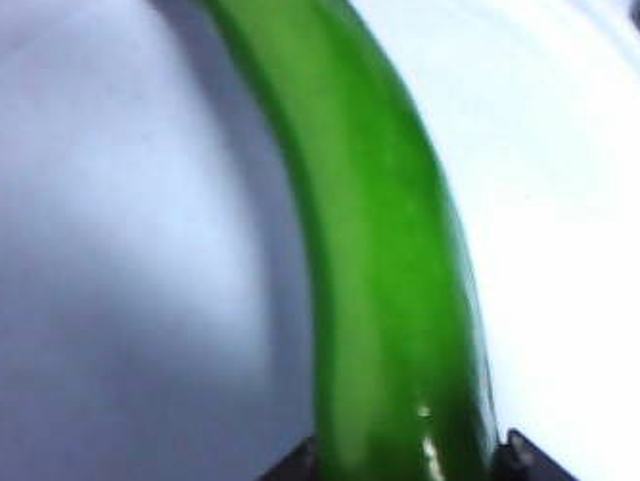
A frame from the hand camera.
How far off is the pepper seen at (374, 305) from whoever took this picture?
a. 13.3 cm b. 6.1 cm
a
Please report the distance between the lens and the spot at pixel (355, 112).
a. 8.2 cm b. 14.7 cm
b
Where along the depth axis is the spot at pixel (73, 204), counting from the camera?
a. 10.4 cm b. 44.9 cm c. 21.6 cm
c
Identify whichever of the spot at pixel (619, 468) and the spot at pixel (422, 148) lies farther from the camera.
a. the spot at pixel (422, 148) b. the spot at pixel (619, 468)
b
depth of the spot at pixel (418, 138)
a. 32.4 cm b. 14.9 cm
b
I need the actual distance from the spot at pixel (73, 204) to the spot at pixel (619, 468), not the on-screen one.
a. 22.2 cm b. 34.4 cm c. 9.3 cm d. 14.4 cm
d
what is distance of the spot at pixel (77, 232) to the camera
a. 21.5 cm b. 35.0 cm
a
